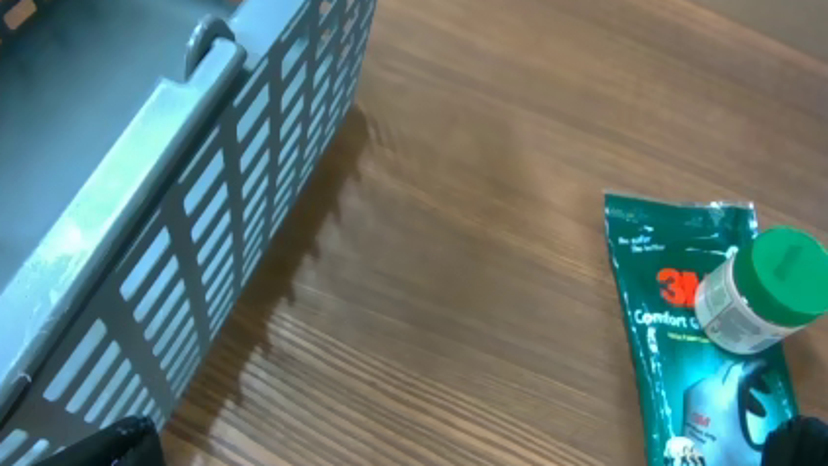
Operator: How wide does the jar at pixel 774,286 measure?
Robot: Around 2.4 in across.
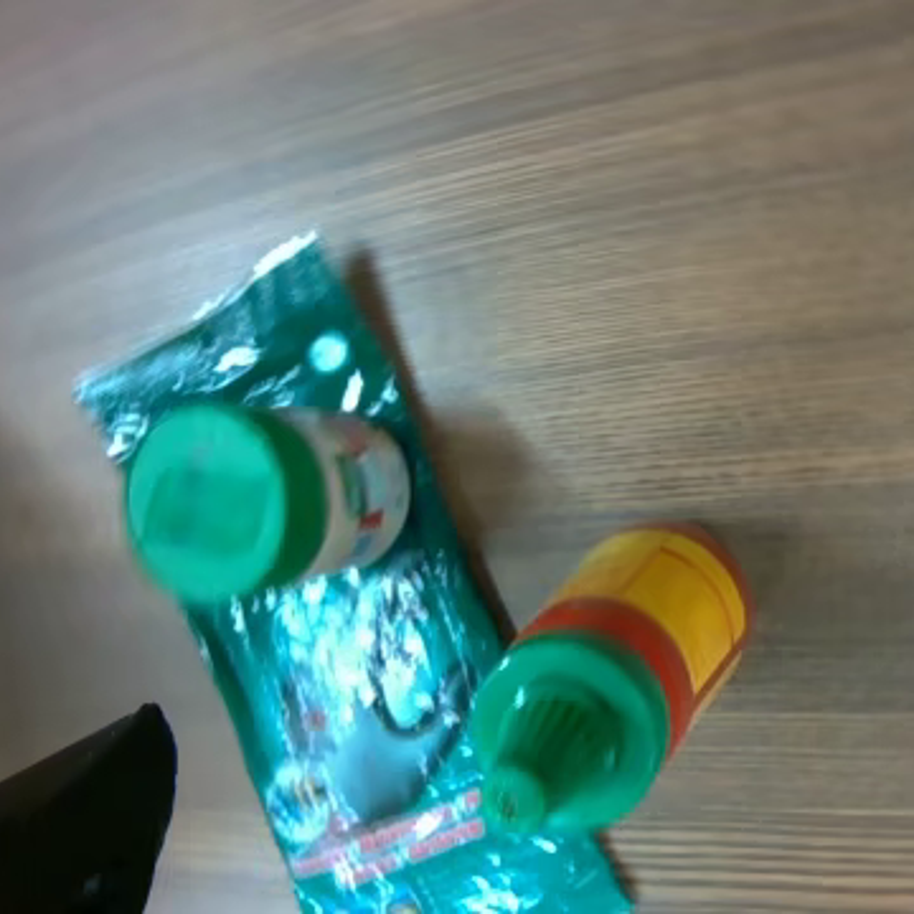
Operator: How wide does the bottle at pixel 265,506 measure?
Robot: Around 2.2 in across.
